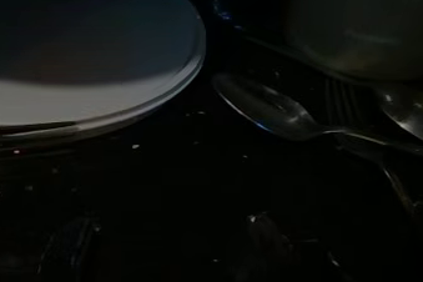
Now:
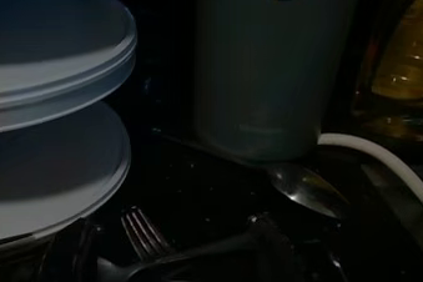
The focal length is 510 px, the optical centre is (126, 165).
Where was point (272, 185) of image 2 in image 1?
[379, 107]
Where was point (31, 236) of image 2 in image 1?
[74, 126]
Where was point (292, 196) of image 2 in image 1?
[402, 123]
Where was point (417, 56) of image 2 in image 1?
out of view
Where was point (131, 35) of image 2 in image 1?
out of view
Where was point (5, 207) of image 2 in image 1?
[49, 90]
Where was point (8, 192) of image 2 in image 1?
[55, 74]
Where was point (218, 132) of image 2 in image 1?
[317, 37]
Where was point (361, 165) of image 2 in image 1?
out of view
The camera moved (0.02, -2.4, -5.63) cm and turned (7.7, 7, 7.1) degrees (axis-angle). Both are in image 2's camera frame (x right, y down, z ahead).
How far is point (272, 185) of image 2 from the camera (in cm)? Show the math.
Same point in image 1: (379, 107)
Lens distortion: small
Without the rotation = (379, 107) rotated by (-7.7, -7, -7.1) degrees = (299, 152)
Shift in y = 152 - 185 = -33 px
Pixels from centre = 152 - 165 = -13 px
Depth = (focal length * move down - pixels from centre * move ahead) / shift = (510 * (-2.4) - (-13) * (-5.63)) / (-33) = (-1224 - 73.19) / (-33) = -1297.19 / (-33) = 39.3 cm
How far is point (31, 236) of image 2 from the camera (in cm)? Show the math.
Same point in image 1: (74, 126)
Lens distortion: small
Without the rotation = (74, 126) rotated by (-7.7, -7, -7.1) degrees = (10, 205)
Shift in y = 205 - 236 = -31 px
Pixels from centre = 205 - 165 = 40 px
Depth = (focal length * move down - pixels from centre * move ahead) / shift = (510 * (-2.4) - 40 * (-5.63)) / (-31) = (-1224 - (-225.2)) / (-31) = -998.8 / (-31) = 32.2 cm
